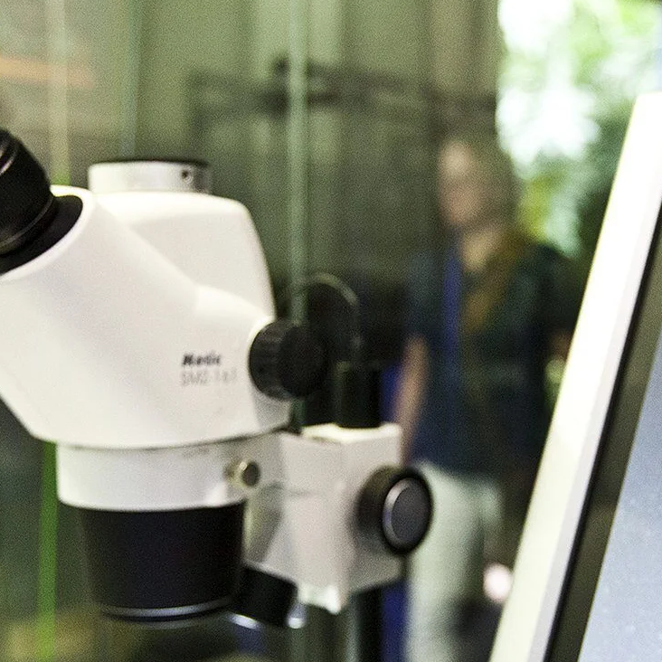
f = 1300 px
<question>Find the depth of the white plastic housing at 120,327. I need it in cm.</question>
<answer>46.8 cm.</answer>
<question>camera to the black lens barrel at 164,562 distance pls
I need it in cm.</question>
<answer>51.9 cm.</answer>
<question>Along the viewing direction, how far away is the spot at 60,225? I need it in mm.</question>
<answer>453 mm.</answer>
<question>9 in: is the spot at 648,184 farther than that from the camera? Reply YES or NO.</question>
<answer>YES.</answer>
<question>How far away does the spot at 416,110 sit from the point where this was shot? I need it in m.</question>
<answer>0.759 m.</answer>
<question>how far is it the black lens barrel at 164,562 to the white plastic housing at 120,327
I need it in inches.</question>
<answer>4.1 in.</answer>
